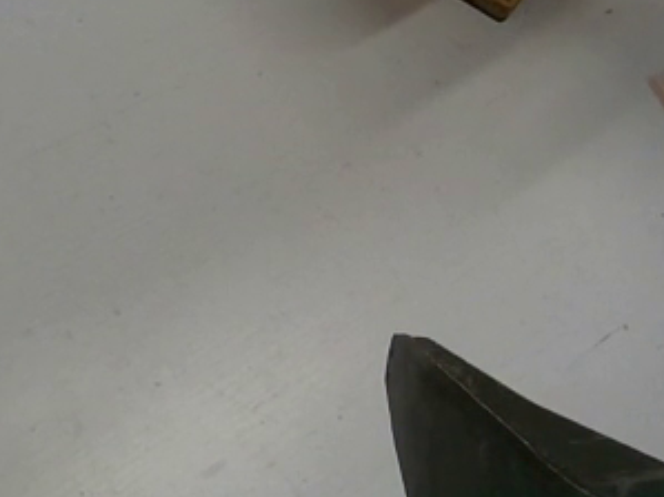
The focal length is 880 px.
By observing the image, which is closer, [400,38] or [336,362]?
[336,362]

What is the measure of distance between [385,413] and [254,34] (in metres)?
0.215

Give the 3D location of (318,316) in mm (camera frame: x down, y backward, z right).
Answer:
(32, -413, -7)

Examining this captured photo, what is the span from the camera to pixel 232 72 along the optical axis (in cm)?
46.1

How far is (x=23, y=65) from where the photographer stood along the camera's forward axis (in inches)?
16.96

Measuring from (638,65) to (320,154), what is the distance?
8.00 inches

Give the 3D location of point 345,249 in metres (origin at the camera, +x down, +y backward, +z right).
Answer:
(0.001, -0.432, 0.005)

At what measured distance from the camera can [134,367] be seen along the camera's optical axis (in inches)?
14.92

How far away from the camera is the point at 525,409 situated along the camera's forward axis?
11.2cm

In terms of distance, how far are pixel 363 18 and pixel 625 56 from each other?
0.153 meters

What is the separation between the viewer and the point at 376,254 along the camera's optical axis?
1.429ft

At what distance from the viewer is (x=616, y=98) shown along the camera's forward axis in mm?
517

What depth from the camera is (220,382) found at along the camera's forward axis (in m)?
0.387

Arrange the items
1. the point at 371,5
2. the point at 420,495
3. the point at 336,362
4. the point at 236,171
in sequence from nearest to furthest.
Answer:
1. the point at 420,495
2. the point at 336,362
3. the point at 236,171
4. the point at 371,5

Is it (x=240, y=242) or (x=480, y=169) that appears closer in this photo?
(x=240, y=242)

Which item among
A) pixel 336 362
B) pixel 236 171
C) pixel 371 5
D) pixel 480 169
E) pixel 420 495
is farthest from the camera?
pixel 371 5

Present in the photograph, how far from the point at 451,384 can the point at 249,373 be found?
10.96 inches

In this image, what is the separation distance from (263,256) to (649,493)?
340mm

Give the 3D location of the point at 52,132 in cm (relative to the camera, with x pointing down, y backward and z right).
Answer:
(-5.8, -41.8, -13.8)

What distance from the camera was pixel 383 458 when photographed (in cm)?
39.1

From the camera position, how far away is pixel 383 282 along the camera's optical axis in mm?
429

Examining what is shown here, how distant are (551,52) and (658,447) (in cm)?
22.4

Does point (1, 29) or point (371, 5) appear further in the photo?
point (371, 5)
